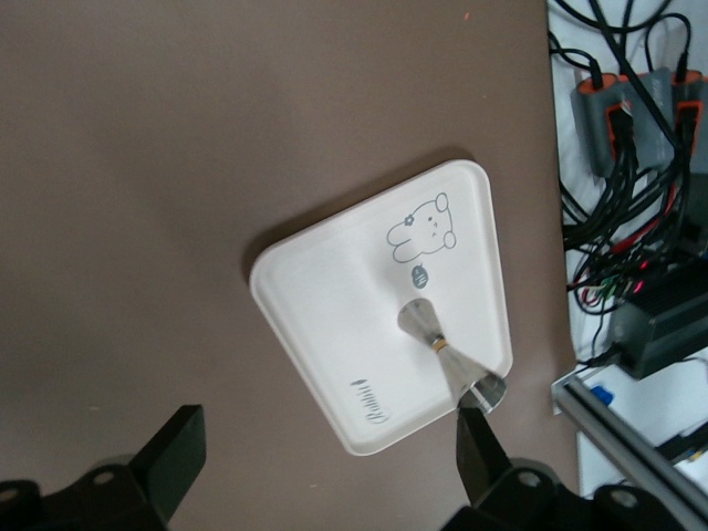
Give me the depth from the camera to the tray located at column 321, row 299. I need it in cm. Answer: Measured from the camera, the tray located at column 321, row 299 is 37.7 centimeters away.
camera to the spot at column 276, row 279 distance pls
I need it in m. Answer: Relative to the camera, the spot at column 276, row 279 sits at a depth of 0.348 meters.
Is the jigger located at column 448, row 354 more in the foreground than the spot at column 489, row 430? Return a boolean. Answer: false
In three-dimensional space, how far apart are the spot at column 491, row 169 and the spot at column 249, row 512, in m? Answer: From the spot at column 491, row 169 to the spot at column 249, row 512 it is 0.462 meters.
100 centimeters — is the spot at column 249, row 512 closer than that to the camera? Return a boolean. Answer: true
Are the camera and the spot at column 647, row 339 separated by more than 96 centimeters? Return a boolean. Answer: false
